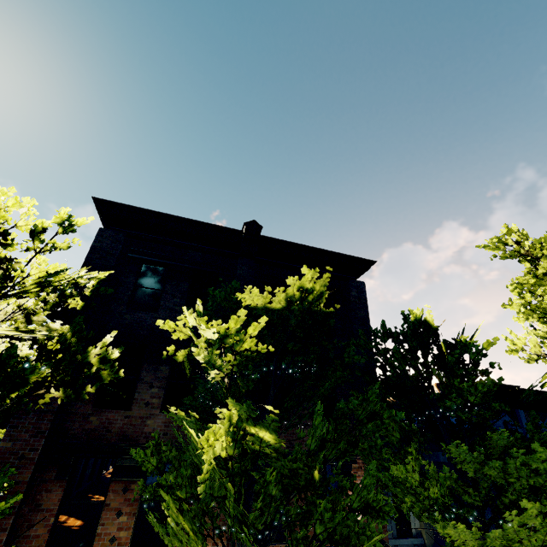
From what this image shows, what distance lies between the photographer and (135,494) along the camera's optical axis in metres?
5.58

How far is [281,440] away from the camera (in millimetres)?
4027

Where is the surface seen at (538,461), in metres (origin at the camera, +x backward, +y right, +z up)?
(-5.44, 5.26, -3.75)

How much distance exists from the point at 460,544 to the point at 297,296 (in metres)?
5.81

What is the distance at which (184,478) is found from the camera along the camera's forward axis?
5375mm

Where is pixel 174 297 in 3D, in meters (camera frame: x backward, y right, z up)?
(-9.80, -3.54, -0.87)

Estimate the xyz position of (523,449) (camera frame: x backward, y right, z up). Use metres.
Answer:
(-5.48, 5.01, -3.53)

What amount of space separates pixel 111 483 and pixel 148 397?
210 centimetres

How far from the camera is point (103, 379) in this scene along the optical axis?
15.9 feet

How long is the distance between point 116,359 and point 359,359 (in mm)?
7472

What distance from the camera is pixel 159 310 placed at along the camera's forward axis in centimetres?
948

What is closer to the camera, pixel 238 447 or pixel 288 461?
pixel 238 447

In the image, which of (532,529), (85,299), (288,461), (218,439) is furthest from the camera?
(85,299)

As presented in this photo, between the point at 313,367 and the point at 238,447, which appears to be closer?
the point at 238,447

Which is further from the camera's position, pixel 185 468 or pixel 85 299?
pixel 85 299

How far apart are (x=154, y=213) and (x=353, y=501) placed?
1033 cm

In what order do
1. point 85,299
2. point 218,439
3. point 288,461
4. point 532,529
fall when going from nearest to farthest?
point 218,439, point 288,461, point 532,529, point 85,299

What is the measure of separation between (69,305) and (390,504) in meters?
9.54

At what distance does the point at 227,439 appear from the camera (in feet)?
13.4

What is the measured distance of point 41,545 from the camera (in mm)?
6301

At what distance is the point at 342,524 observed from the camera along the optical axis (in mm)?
4359

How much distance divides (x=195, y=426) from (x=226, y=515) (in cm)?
139

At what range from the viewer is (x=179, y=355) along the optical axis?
18.9ft
